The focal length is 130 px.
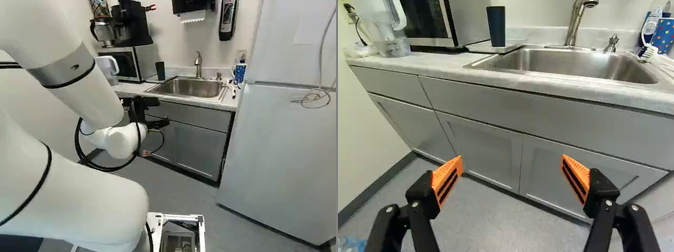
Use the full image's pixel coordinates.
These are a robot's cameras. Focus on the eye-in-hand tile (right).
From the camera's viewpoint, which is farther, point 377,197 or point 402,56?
point 377,197

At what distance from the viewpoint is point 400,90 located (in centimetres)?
58.5

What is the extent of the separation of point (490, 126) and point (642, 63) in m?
0.606

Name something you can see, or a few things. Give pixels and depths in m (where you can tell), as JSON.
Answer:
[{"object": "steel sink", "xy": [574, 63], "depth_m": 0.615}, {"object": "thin flat tray", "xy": [485, 48]}, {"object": "dark cup", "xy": [497, 25], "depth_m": 0.539}]

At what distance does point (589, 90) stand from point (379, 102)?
40.70 inches

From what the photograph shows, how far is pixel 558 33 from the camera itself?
670 millimetres

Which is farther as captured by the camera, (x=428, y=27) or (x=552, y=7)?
(x=552, y=7)

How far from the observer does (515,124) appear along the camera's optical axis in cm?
43.0

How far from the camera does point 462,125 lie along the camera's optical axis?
0.544 m

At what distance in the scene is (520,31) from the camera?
728 millimetres

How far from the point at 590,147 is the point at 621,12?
0.681m

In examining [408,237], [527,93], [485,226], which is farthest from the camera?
[485,226]

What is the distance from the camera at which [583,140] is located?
0.367 metres

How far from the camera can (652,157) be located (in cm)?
33.6

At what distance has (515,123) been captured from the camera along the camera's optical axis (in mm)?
426

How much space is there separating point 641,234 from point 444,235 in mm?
992

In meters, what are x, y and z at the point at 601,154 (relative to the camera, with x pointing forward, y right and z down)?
(0.383, 0.277, 0.072)

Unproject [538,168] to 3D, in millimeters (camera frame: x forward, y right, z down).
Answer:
(550, 120, 164)
